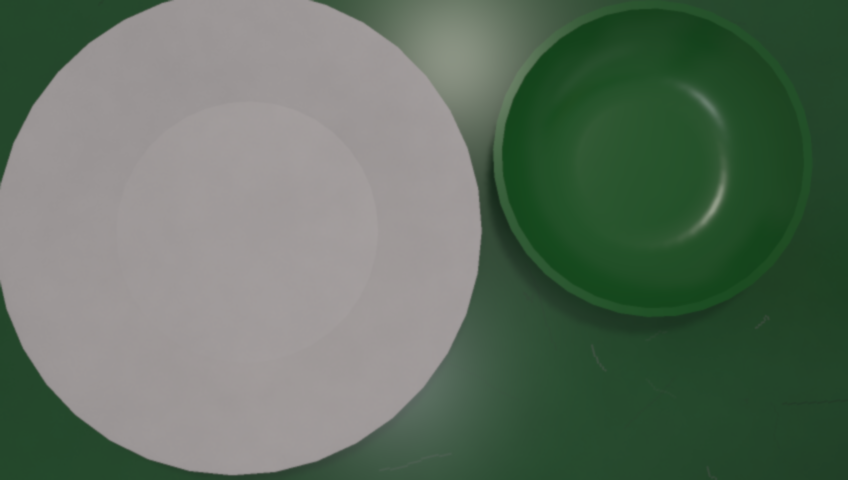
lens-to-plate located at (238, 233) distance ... 0.290 meters.
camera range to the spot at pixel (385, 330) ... 0.281 meters.
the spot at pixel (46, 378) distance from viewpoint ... 0.273 meters.
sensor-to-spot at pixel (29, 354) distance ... 0.274 meters.
